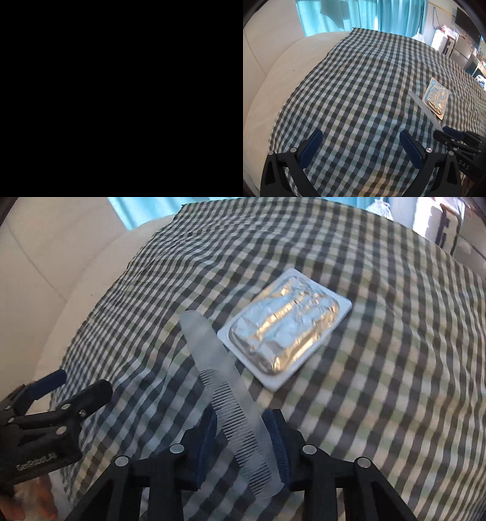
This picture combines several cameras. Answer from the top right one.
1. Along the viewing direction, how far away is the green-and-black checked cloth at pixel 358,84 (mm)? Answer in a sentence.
The estimated depth of the green-and-black checked cloth at pixel 358,84 from the camera is 193mm.
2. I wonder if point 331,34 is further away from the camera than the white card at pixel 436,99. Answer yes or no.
yes
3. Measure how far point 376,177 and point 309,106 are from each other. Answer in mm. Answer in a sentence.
Measured point to point, point 376,177 and point 309,106 are 185mm apart.
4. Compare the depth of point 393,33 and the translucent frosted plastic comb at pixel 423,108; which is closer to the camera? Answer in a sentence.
In the comparison between point 393,33 and the translucent frosted plastic comb at pixel 423,108, the closer to the camera is the translucent frosted plastic comb at pixel 423,108.
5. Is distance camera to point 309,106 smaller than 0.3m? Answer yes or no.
yes
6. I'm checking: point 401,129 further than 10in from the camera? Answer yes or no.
no
